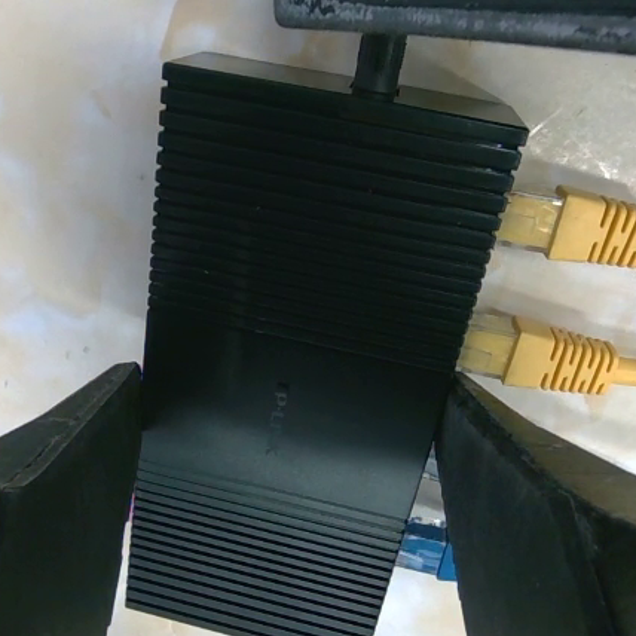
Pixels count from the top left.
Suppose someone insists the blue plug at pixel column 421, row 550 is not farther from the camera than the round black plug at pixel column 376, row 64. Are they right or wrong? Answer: wrong
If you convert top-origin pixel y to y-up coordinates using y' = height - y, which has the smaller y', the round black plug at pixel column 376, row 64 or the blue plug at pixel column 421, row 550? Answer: the blue plug
